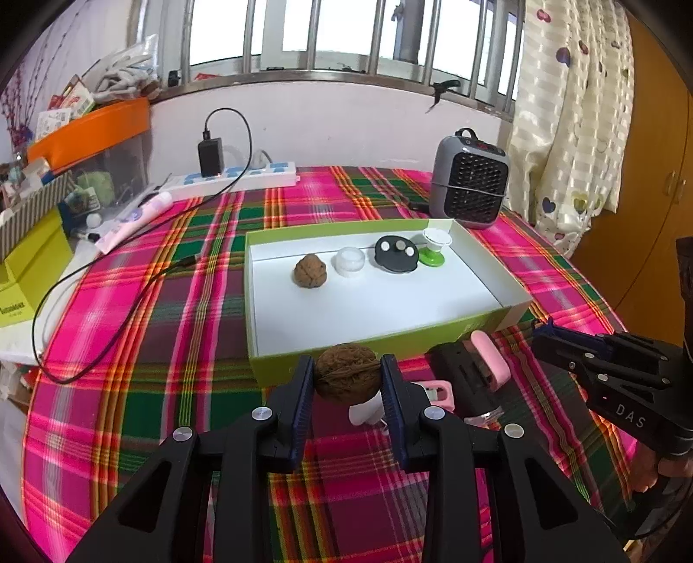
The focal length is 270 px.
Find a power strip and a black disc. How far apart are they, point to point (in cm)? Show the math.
Power strip: pixel (270, 178), depth ≈ 40.4 cm
Black disc: pixel (396, 253), depth ≈ 26.3 cm
Offset across the image ≈ 23.3 cm
Depth offset = 40.4 − 26.3 = 14.1 cm
Total distance = √(offset across the image² + depth offset²) = √(23.3² + 14.1²) = 27.2 cm
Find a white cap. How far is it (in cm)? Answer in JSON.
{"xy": [350, 261], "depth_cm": 24.3}
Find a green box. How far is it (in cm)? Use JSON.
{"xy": [282, 368], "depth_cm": 15.4}
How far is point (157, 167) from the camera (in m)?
0.456
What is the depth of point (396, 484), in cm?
12.5
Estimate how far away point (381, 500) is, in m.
0.118
